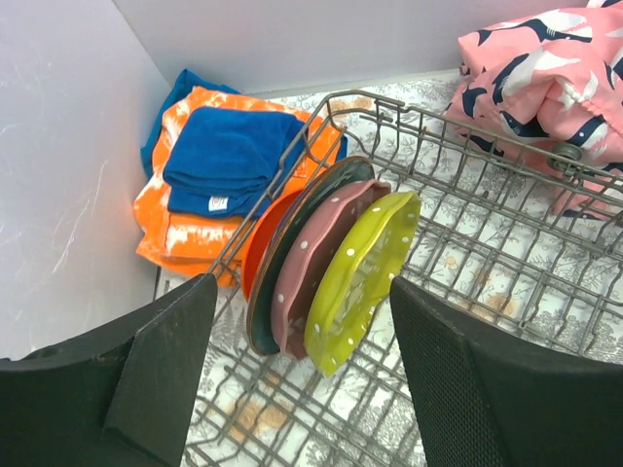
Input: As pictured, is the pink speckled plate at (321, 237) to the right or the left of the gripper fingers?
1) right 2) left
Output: 1
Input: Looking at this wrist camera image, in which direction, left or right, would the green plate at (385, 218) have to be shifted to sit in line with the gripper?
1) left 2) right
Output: 1
